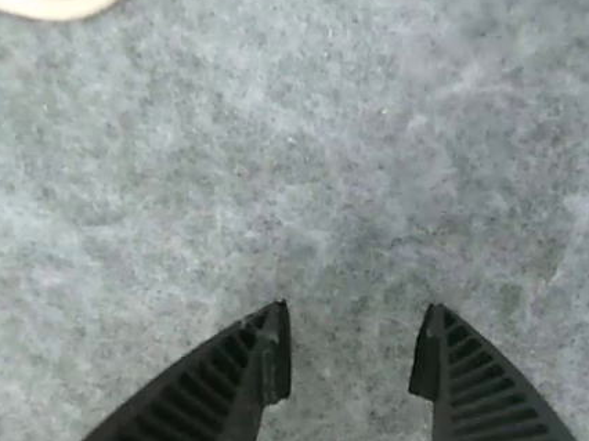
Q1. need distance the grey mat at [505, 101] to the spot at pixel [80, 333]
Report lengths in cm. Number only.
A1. 10.4

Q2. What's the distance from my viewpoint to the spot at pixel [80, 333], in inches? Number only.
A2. 5.1

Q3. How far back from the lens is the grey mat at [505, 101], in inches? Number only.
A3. 5.5

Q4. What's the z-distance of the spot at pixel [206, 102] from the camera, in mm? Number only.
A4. 130

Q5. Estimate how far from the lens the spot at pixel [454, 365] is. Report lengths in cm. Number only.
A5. 11.5

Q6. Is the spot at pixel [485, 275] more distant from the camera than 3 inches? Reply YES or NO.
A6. YES

